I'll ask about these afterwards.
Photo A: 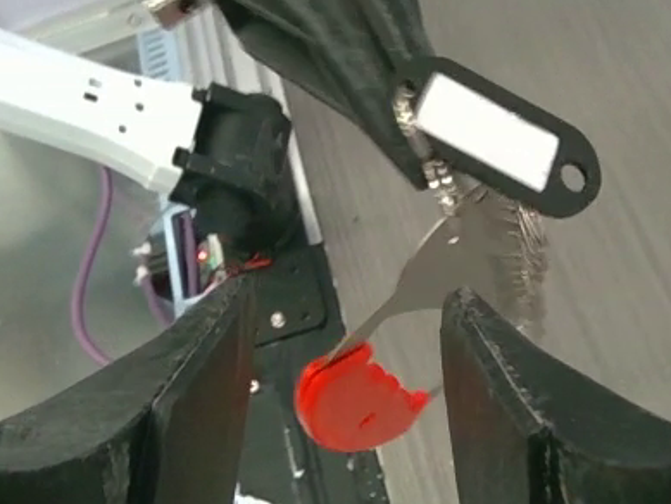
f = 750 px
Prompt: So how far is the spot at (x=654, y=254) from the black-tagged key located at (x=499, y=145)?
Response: 428 mm

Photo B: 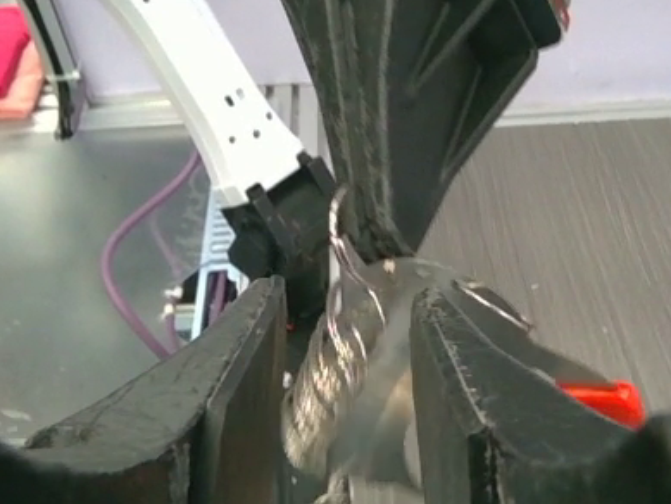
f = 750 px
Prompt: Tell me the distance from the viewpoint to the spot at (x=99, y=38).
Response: 800 mm

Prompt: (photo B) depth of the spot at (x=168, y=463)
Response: 64 mm

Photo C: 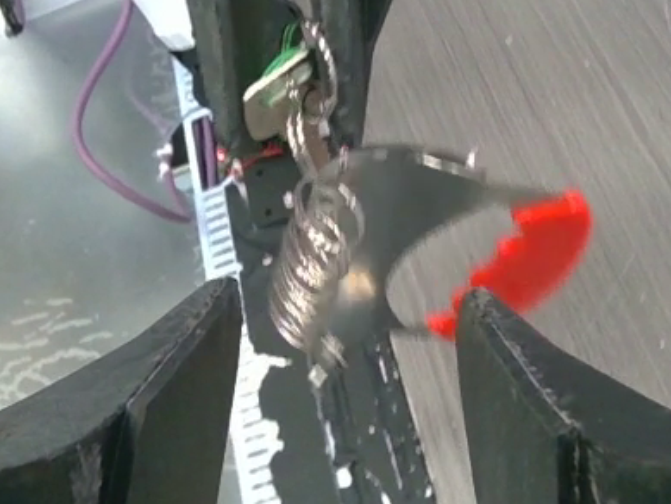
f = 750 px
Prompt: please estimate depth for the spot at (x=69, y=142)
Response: 709 mm

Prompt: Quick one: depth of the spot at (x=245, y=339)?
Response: 569 mm

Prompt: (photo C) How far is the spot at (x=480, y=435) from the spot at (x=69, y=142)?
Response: 663 mm

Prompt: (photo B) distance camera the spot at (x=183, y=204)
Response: 743 mm

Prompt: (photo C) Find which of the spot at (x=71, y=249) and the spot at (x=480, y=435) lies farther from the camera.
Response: the spot at (x=71, y=249)

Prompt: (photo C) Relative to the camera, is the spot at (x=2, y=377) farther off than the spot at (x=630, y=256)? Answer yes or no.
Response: yes

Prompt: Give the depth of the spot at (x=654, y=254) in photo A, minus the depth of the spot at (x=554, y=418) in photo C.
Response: 448 mm

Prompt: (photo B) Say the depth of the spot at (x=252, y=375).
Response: 107 mm

